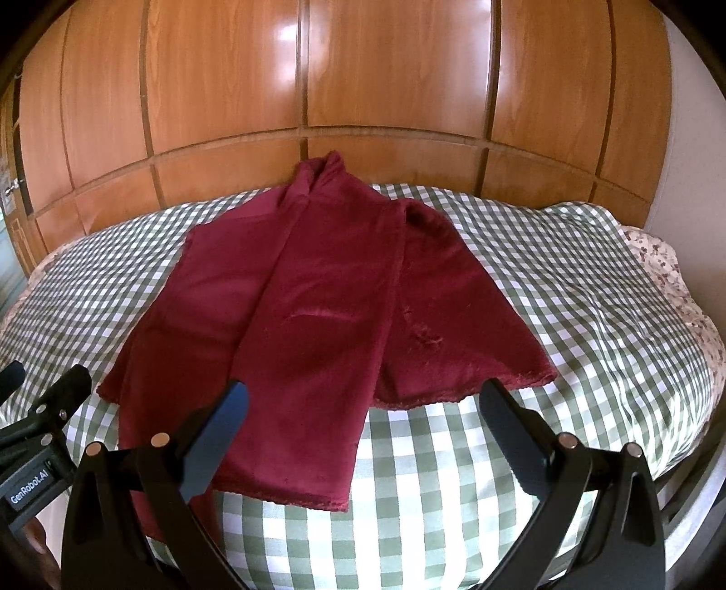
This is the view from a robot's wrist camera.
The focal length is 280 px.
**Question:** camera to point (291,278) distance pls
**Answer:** 24.9 centimeters.

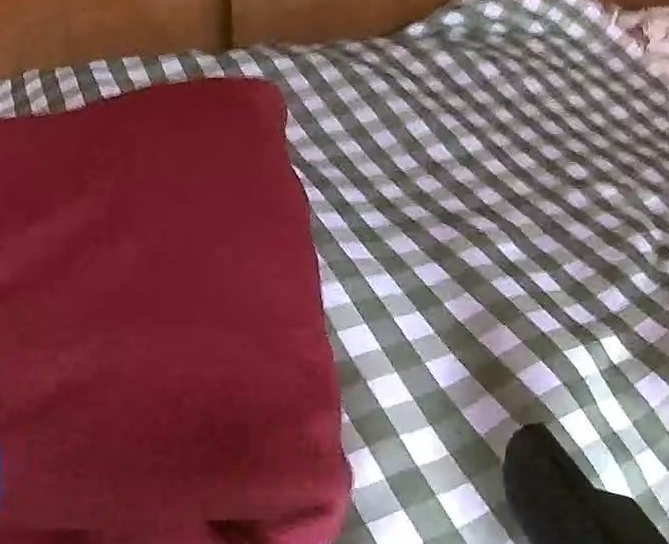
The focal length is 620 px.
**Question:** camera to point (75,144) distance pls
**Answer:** 25.1 centimeters.

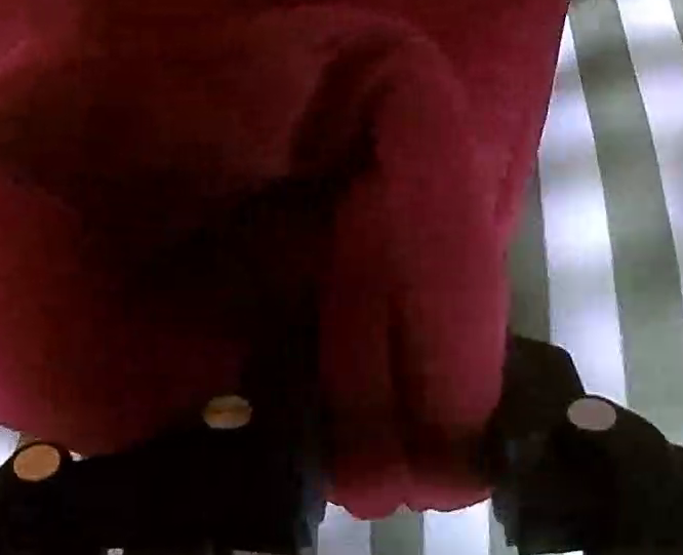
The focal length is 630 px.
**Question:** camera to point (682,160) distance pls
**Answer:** 12.3 centimeters.

